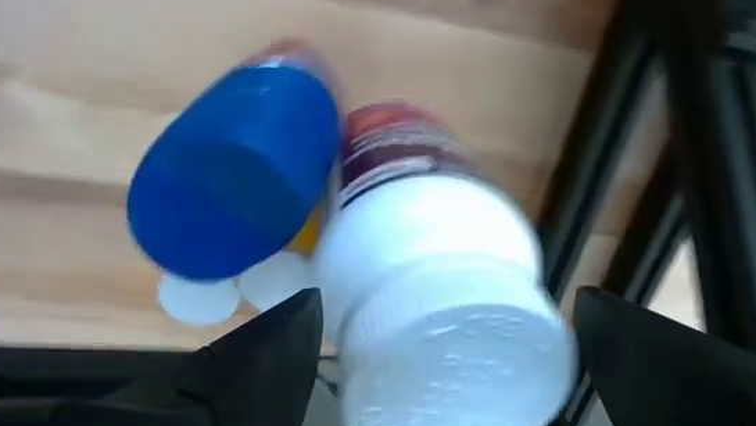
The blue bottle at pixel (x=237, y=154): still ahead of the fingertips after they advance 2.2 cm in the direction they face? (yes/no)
No.
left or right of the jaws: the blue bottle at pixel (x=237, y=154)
Left, judging by the image.
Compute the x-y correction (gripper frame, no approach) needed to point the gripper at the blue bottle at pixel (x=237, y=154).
It's 5.2 cm left and 3.5 cm up in the gripper's frame.
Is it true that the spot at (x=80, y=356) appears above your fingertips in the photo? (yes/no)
No.
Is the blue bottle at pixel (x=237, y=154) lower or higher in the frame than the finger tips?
The blue bottle at pixel (x=237, y=154) is higher in the frame.
